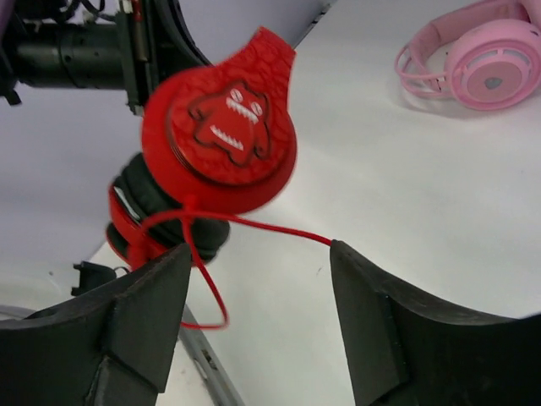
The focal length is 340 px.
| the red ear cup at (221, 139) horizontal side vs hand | Left. |
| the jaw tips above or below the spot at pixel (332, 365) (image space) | Above. |
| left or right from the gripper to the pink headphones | Right. |
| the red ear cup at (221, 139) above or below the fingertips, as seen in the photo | Above. |
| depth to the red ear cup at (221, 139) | 6.4in. |
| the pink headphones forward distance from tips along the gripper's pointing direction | 10.7in. |
